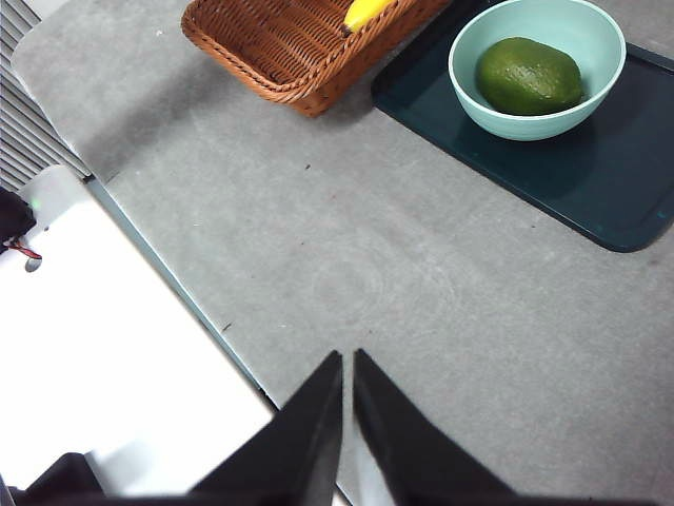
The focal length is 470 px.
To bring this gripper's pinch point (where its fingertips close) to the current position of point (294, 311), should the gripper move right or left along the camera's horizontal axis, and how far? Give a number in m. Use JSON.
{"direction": "left", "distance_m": 0.041}

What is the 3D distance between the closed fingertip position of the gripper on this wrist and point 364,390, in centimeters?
2.6

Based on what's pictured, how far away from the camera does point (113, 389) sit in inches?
15.07

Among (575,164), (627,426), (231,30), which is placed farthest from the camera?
(231,30)

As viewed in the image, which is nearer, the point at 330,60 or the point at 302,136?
the point at 330,60

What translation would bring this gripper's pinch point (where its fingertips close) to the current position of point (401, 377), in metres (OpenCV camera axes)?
(0.038, 0.059, 0.209)

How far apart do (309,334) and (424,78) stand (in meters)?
0.26

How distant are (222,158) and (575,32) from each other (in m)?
0.32

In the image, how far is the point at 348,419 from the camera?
0.33 meters

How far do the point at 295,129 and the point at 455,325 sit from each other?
24.1cm

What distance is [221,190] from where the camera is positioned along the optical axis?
0.44 meters

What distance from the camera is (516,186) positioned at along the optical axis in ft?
1.20

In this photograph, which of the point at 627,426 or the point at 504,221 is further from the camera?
the point at 504,221

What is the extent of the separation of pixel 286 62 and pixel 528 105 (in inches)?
9.93

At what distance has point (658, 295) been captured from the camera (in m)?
0.31

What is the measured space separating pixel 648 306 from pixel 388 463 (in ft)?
1.00

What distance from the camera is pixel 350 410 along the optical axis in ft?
1.09

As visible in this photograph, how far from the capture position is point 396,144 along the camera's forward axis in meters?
0.42

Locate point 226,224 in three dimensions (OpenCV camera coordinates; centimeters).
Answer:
(-10.6, -2.5, 42.6)

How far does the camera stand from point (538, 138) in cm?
35.6

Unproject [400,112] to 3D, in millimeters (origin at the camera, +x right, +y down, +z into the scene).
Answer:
(49, -125, 425)

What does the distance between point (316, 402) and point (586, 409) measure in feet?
0.87

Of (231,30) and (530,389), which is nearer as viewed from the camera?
(530,389)

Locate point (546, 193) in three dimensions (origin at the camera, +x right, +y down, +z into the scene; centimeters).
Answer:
(15.0, -4.4, 35.7)

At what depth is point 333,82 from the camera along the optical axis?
1.390ft

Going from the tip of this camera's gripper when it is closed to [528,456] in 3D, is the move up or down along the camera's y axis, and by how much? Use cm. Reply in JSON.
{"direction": "down", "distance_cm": 9.7}

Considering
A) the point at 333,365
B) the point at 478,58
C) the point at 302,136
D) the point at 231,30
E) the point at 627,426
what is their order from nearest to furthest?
1. the point at 333,365
2. the point at 627,426
3. the point at 478,58
4. the point at 302,136
5. the point at 231,30
